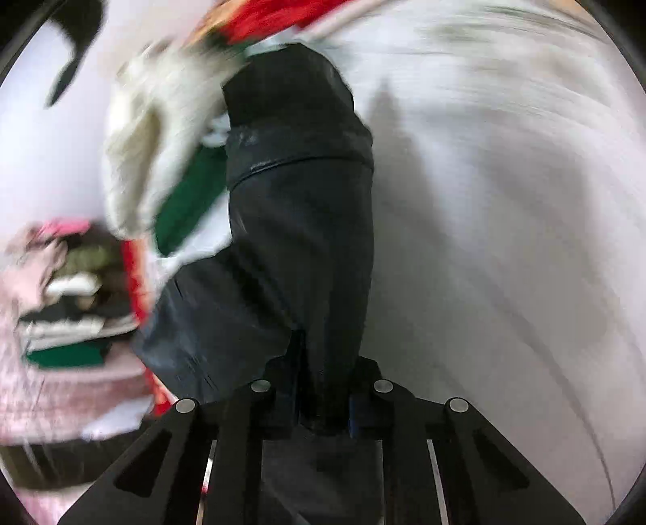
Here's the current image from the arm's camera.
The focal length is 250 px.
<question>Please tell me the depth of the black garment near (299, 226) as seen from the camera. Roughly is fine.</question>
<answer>11 cm</answer>
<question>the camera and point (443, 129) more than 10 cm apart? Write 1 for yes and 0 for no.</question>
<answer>1</answer>
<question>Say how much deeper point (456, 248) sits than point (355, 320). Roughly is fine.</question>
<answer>6 cm</answer>
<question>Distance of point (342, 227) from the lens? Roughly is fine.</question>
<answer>10 cm</answer>
